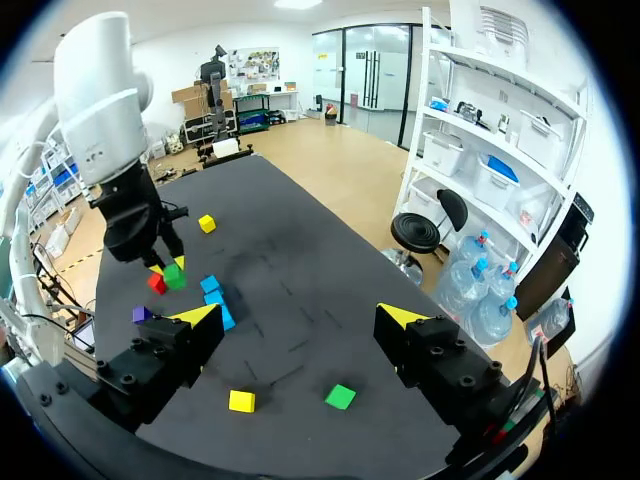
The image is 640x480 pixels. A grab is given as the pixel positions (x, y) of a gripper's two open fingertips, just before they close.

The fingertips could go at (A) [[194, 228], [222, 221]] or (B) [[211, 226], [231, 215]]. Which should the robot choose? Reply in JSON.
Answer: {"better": "A", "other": "finger_hits_object"}

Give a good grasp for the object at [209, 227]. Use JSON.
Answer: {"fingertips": [[198, 234], [219, 221]]}

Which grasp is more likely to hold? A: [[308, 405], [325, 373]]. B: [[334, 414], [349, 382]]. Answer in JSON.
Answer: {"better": "B", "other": "misses"}

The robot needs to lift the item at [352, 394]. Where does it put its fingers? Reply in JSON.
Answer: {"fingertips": [[323, 389], [355, 404]]}

